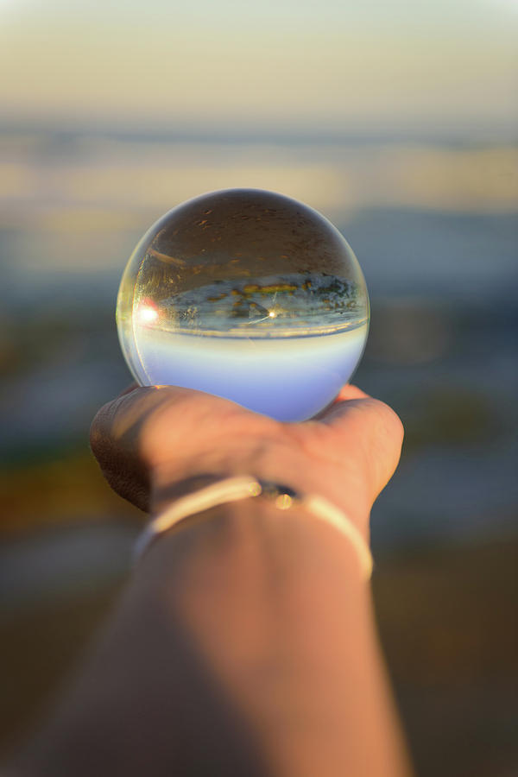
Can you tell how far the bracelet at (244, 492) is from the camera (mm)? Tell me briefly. The distance between the lens and the bracelet at (244, 492) is 269 mm.
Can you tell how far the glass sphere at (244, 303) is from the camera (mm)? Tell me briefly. The distance between the lens and the glass sphere at (244, 303) is 316 mm.
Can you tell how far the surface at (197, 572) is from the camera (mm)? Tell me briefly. The distance between the lens and the surface at (197, 572) is 239 mm.
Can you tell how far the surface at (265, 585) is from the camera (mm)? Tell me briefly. The distance between the lens and the surface at (265, 585) is 239 mm.
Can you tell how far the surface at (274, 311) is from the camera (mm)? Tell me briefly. The distance between the lens and the surface at (274, 311) is 317 mm.
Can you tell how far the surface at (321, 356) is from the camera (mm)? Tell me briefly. The distance between the lens and the surface at (321, 356) is 328 mm.
